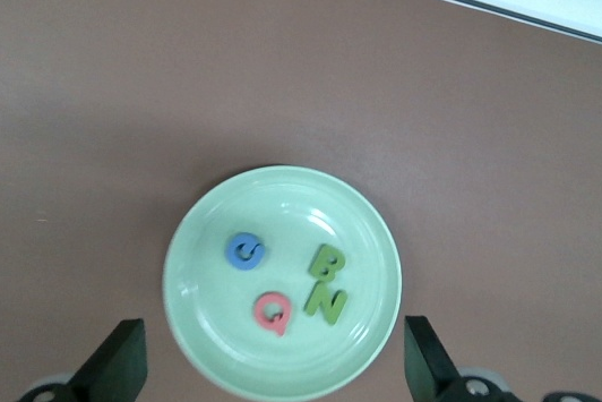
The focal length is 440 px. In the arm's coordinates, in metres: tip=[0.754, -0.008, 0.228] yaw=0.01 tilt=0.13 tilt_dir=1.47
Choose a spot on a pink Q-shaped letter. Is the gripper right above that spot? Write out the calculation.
Pink Q-shaped letter: pixel (276, 324)
Going straight down, the gripper lands at: (286, 236)
Gap right in the picture ≈ -0.009 m
Gap up in the picture ≈ -0.077 m
Picture right, in the arm's axes = (cos(yaw), sin(yaw)) = (cos(0.01), sin(0.01)) = (1.000, 0.010)
Picture up, in the arm's axes = (-sin(yaw), cos(yaw)) = (-0.010, 1.000)
Move = gap right × picture right + gap up × picture up = -0.009 × (1.000, 0.010) + (-0.077) × (-0.010, 1.000) = (-0.008, -0.077) m
Target = tip + move = (0.754, -0.008) + (-0.008, -0.077) = (0.746, -0.085) m
Distance to move = √((-0.008)² + (-0.077)²) = 0.077 m
Lined up (within 0.02 m)? 0.077 ≥ 0.02, so no
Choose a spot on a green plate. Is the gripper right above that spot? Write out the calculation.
Green plate: pixel (312, 222)
Going straight down, the gripper lands at: (286, 236)
Gap right in the picture ≈ 0.024 m
Gap up in the picture ≈ 0.013 m
Picture right, in the arm's axes = (cos(yaw), sin(yaw)) = (cos(0.01), sin(0.01)) = (1.000, 0.010)
Picture up, in the arm's axes = (-sin(yaw), cos(yaw)) = (-0.010, 1.000)
Move = gap right × picture right + gap up × picture up = 0.024 × (1.000, 0.010) + 0.013 × (-0.010, 1.000) = (0.024, 0.013) m
Target = tip + move = (0.754, -0.008) + (0.024, 0.013) = (0.778, 0.005) m
Distance to move = √(0.024² + 0.013²) = 0.027 m
Lined up (within 0.02 m)? 0.027 ≥ 0.02, so no
